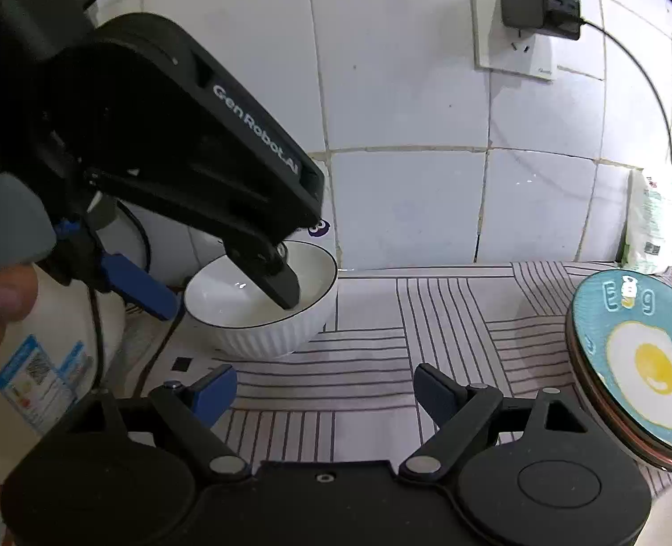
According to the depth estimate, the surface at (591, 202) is 30 cm from the camera.
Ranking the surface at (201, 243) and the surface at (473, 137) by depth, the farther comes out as the surface at (201, 243).
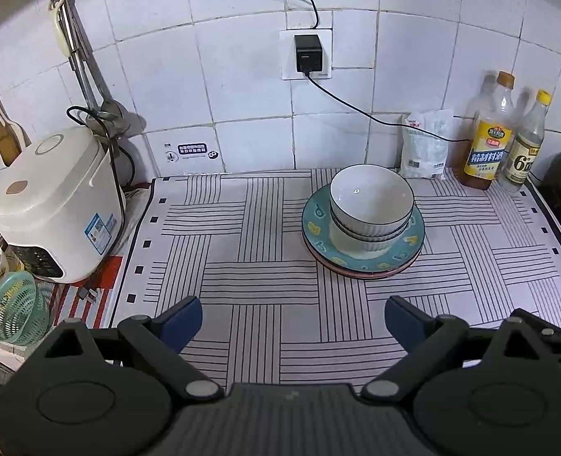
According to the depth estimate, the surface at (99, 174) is 39 cm from the camera.
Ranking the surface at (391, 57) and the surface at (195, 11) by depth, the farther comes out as the surface at (391, 57).
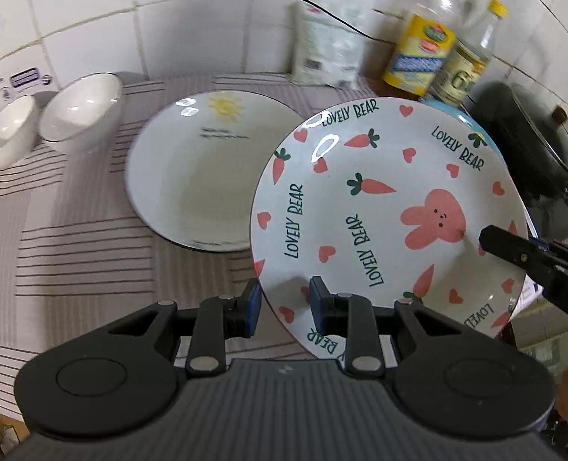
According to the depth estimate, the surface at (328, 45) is 29 cm from the camera.
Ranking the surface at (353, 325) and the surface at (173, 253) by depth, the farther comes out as the surface at (173, 253).
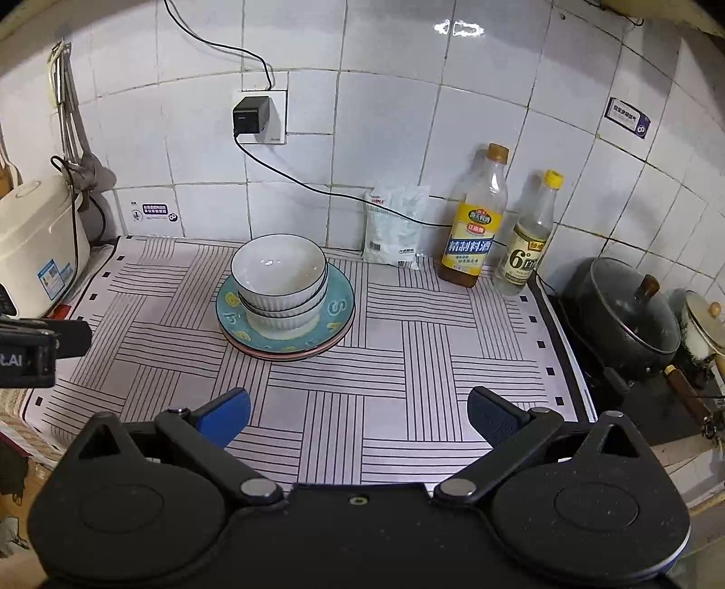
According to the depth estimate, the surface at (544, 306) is 54 cm from the camera.
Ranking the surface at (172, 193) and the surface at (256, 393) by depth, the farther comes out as the surface at (172, 193).
